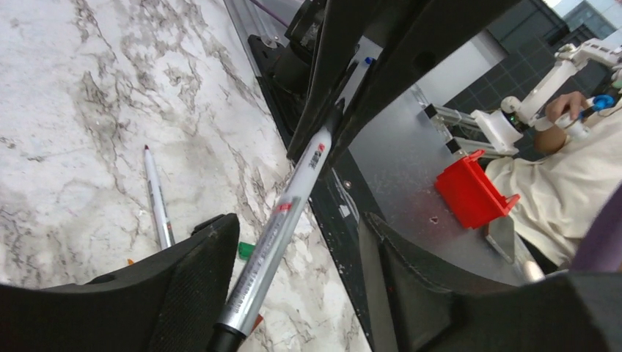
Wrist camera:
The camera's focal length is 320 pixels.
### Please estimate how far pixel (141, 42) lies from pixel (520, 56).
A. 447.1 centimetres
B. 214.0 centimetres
B

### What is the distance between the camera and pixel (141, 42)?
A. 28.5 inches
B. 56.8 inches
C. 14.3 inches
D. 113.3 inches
C

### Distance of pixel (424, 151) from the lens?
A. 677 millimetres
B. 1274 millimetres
A

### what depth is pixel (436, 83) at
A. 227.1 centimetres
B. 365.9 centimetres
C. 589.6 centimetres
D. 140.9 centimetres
A

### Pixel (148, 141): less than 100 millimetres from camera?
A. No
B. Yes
A

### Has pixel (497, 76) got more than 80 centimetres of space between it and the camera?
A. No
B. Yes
B

